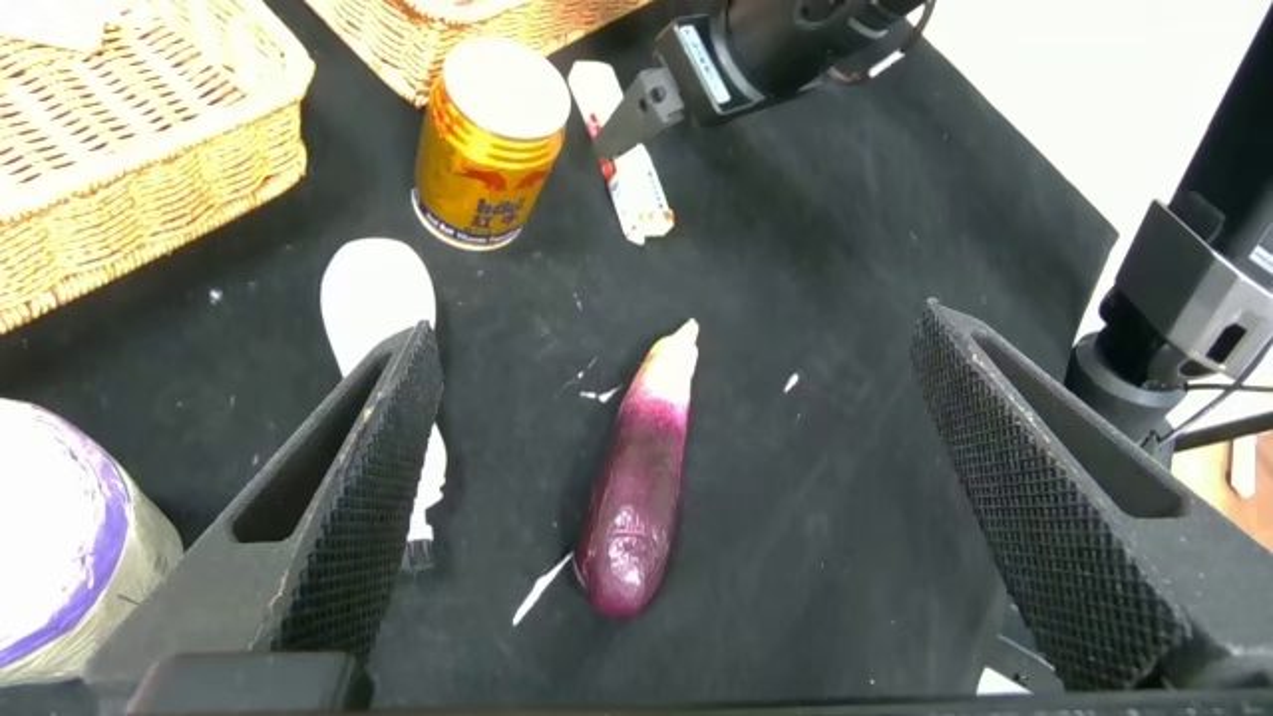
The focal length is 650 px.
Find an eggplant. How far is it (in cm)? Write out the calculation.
Position in the image: (629, 526)
Endpoints: (607, 455), (682, 477)
Size in the image = sqrt((682 - 607)^2 + (477 - 455)^2) = 78 px
Real size ≈ 3.6 cm
Distance from the camera = focal length * real size / size in the image = 650 * 3.6 / 78 = 30.0 cm
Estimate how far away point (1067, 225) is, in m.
0.64
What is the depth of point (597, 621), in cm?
29.0
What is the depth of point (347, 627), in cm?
8.0
